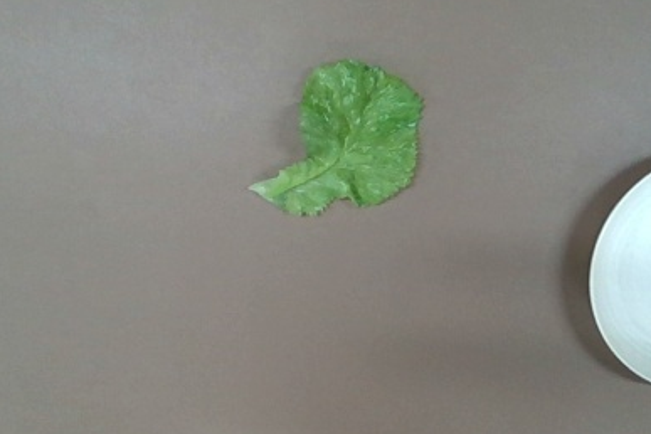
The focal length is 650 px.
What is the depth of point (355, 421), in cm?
64.6
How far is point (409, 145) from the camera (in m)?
0.587
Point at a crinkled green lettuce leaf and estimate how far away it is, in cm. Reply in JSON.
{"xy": [359, 111], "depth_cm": 58.2}
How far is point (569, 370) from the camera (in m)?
0.633
